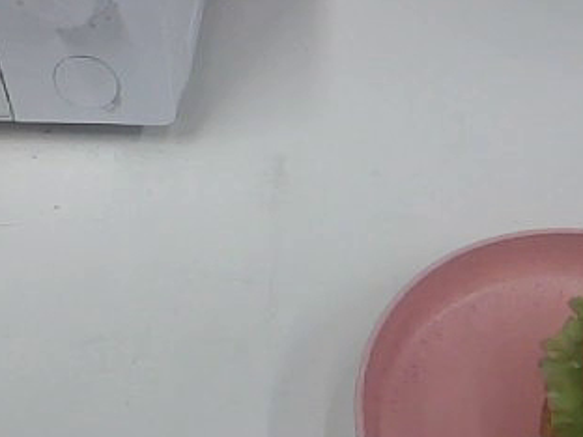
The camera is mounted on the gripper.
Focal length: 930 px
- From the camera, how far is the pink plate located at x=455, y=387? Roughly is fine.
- 16 in
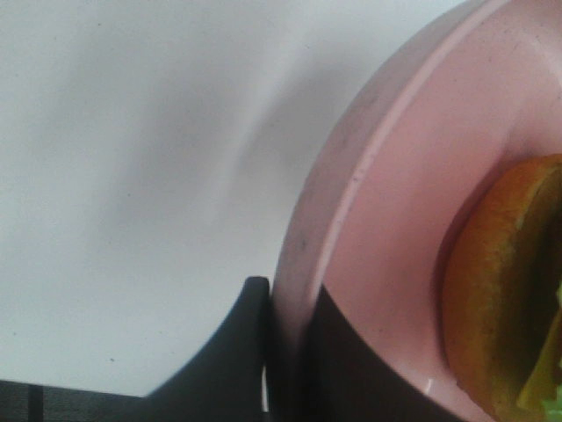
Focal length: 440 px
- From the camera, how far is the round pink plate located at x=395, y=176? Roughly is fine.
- 5 in
